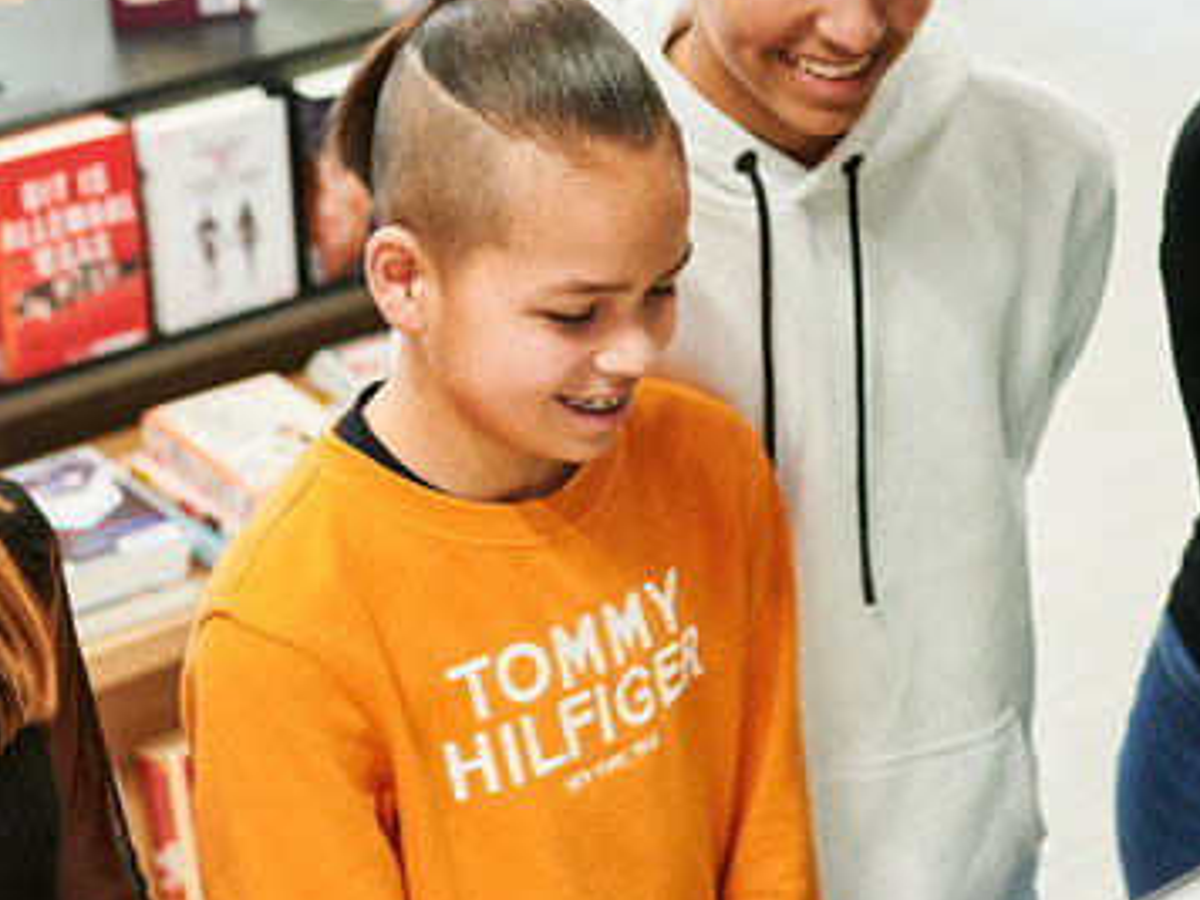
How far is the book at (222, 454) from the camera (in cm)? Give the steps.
Endpoints: (283, 376), (173, 503)
Real size ≈ 18.6 cm
Apparent size = √((283 − 173)² + (503 − 376)²) = 168 px
Focal length ≈ 2670 px
Depth = focal length × real size ÷ apparent size = 2670 × 18.6 ÷ 168 = 295.6 cm
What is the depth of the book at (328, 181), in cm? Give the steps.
Endpoints: (321, 68), (341, 283)
Real size ≈ 25.4 cm
Apparent size = √((341 − 321)² + (283 − 68)²) = 216 px
Depth = focal length × real size ÷ apparent size = 2670 × 25.4 ÷ 216 = 314.0 cm
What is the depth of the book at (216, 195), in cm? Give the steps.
Endpoints: (206, 96), (231, 318)
Real size ≈ 25.3 cm
Apparent size = √((231 − 206)² + (318 − 96)²) = 223 px
Depth = focal length × real size ÷ apparent size = 2670 × 25.3 ÷ 223 = 302.9 cm
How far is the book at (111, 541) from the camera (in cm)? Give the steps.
Endpoints: (71, 448), (145, 596)
Real size ≈ 17.7 cm
Apparent size = √((145 − 71)² + (596 − 448)²) = 165 px
Depth = focal length × real size ÷ apparent size = 2670 × 17.7 ÷ 165 = 286.4 cm
